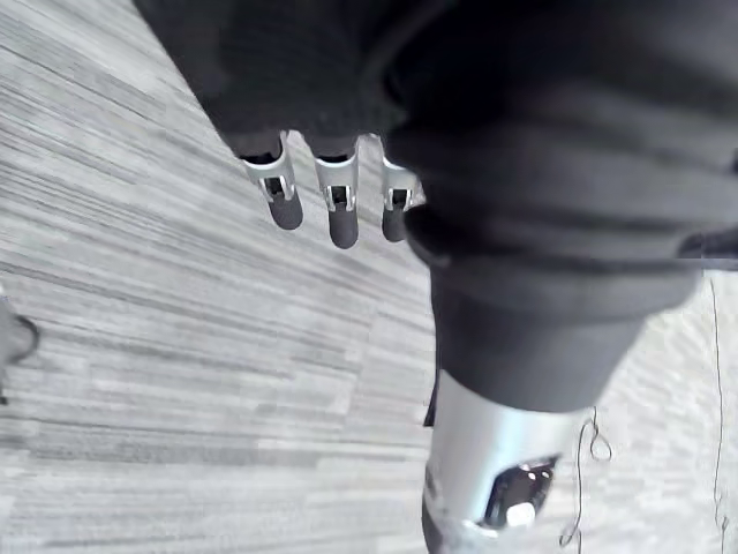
Input: Give the range difference of the surface at x=45, y=443 relative to the surface at x=157, y=34.
Output: 16 inches
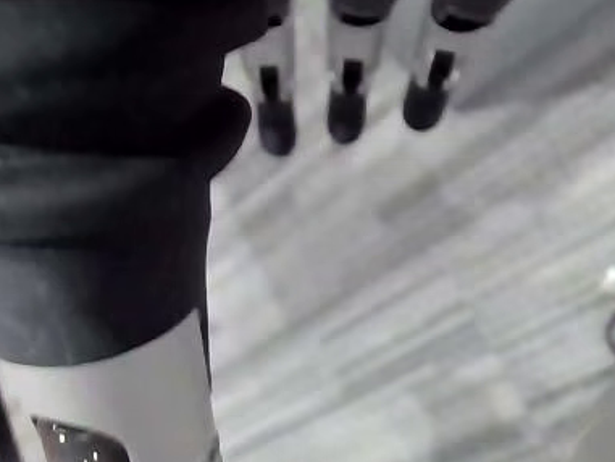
Input: Give the range difference of the surface at x=522, y=233 relative to the surface at x=76, y=162.
Output: 19 inches
